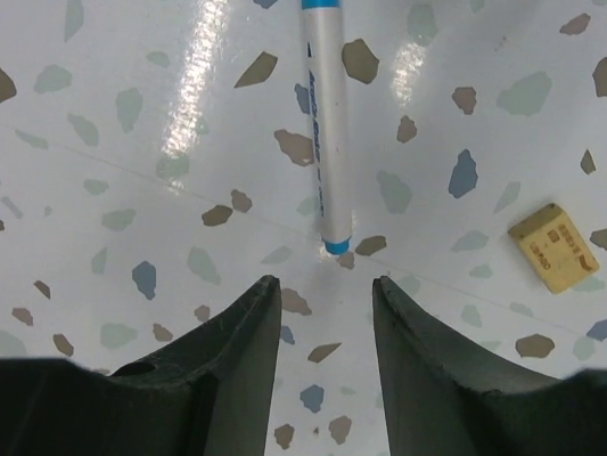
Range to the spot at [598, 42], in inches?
6.1in
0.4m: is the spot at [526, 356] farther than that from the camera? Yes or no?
no
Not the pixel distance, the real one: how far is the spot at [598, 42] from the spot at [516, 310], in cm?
11.5cm
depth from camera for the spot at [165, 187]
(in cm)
18.8cm
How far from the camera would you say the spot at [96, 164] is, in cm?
18.6cm
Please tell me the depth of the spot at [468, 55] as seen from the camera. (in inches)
6.3in
